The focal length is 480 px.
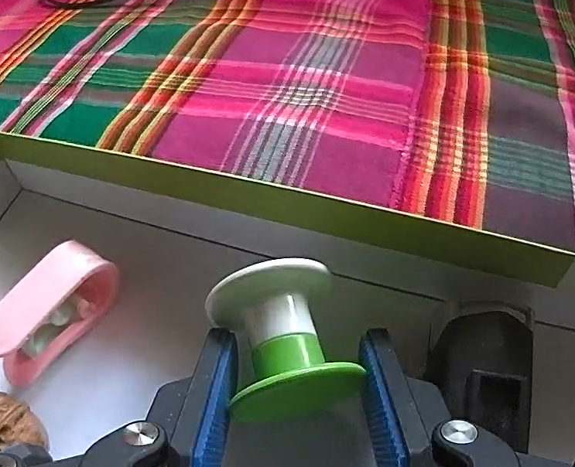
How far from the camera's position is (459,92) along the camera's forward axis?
19.3 cm

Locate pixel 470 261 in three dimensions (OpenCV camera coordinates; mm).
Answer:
(47, 7, 116)

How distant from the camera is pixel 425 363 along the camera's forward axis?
0.12 meters

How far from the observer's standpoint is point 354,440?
11.6 cm

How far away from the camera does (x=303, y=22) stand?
240 mm

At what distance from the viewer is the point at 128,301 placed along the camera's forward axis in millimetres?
146

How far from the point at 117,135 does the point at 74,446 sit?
12.9 centimetres

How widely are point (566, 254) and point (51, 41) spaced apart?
1.002 ft

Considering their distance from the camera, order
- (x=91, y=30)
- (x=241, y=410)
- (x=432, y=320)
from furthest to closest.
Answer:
1. (x=91, y=30)
2. (x=432, y=320)
3. (x=241, y=410)

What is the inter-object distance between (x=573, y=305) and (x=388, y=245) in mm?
56

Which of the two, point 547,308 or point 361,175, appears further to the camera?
point 361,175

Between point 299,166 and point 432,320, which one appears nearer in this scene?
point 432,320

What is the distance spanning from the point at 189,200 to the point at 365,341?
0.218ft

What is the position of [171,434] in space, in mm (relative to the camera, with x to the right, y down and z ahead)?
(-22, 38, 82)

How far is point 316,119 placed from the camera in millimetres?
189

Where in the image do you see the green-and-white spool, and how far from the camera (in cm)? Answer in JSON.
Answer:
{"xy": [289, 339], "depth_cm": 10.8}

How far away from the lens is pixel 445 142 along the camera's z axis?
0.582 ft

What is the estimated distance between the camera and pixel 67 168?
153 mm
